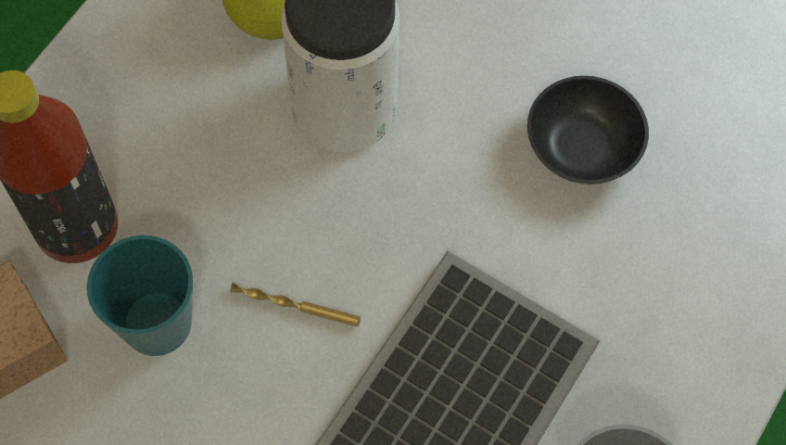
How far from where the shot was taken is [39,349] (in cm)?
93.1

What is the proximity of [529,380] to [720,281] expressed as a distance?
17.0cm

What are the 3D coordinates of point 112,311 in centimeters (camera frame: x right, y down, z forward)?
(-19.9, 6.3, 95.4)

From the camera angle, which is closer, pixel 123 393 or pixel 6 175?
pixel 6 175

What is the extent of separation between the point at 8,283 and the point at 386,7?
0.328m

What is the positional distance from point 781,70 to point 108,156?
538 mm

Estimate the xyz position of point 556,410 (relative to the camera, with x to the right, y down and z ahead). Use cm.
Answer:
(11.6, 13.3, 95.2)

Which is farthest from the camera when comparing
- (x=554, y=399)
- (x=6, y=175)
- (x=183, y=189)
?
(x=183, y=189)

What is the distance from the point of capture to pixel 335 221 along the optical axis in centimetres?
102.3

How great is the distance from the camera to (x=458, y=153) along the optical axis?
104.7cm

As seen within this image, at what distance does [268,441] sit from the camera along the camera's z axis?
95.2cm

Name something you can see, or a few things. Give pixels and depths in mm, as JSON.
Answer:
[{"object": "cup", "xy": [144, 293], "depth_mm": 988}, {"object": "bowl", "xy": [588, 130], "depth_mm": 1053}]

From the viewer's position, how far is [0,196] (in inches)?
40.44

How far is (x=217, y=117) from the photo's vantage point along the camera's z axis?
1057 millimetres

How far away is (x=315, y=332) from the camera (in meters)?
0.986

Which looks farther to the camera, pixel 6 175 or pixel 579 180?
pixel 579 180

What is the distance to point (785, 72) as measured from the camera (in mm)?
1081

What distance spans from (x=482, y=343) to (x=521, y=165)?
15.6 centimetres
